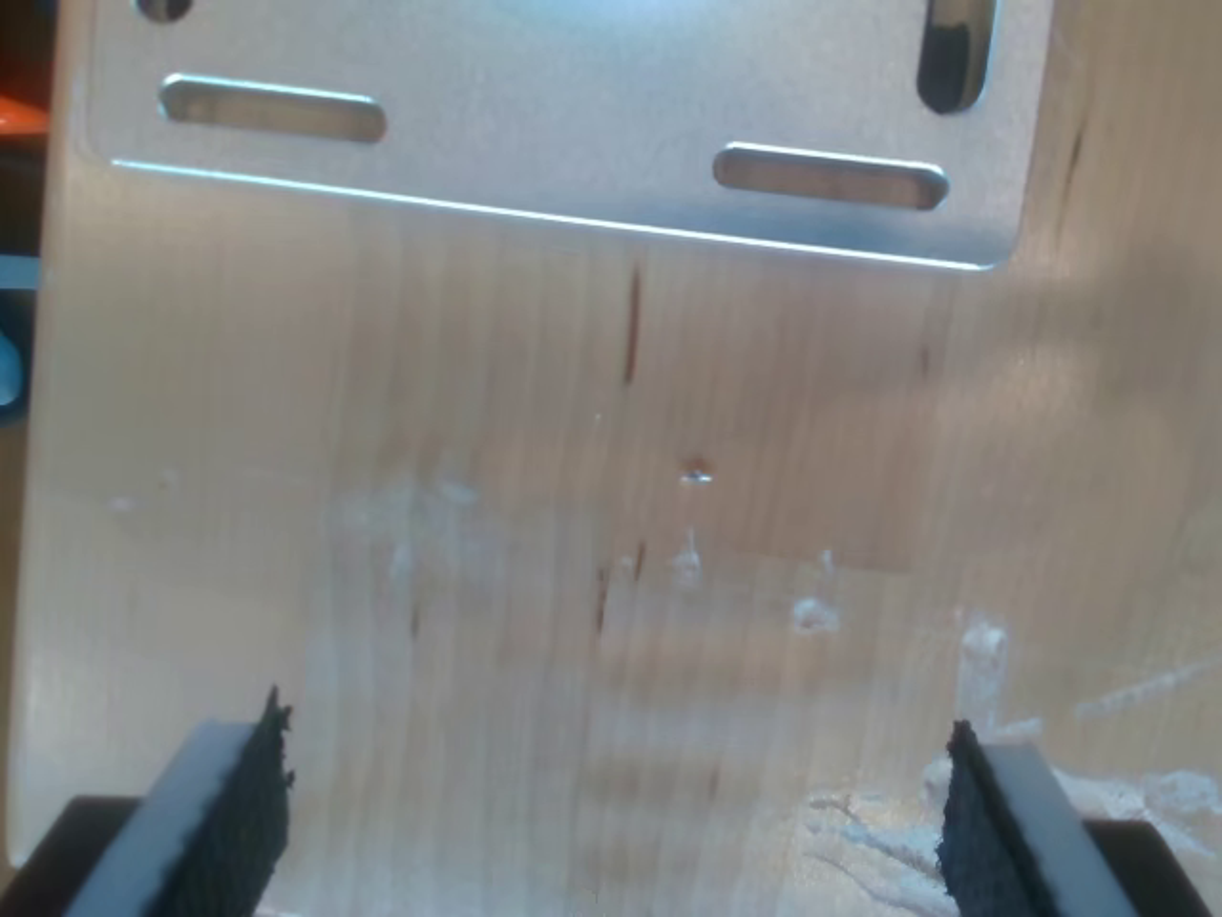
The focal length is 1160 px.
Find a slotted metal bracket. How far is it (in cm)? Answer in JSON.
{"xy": [554, 115], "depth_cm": 15.8}
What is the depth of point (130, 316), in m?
0.169
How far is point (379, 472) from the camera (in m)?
0.171
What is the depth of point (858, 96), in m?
0.156
